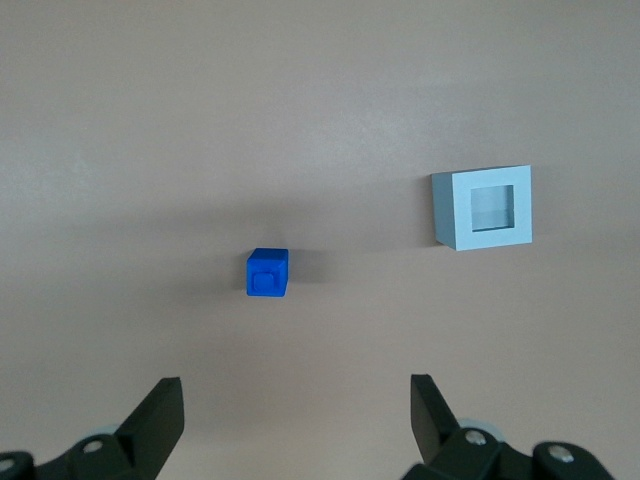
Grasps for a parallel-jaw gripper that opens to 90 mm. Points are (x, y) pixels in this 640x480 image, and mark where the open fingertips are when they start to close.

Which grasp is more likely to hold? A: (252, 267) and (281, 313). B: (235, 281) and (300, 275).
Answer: B

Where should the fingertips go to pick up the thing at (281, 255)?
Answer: [[240, 273], [294, 273]]

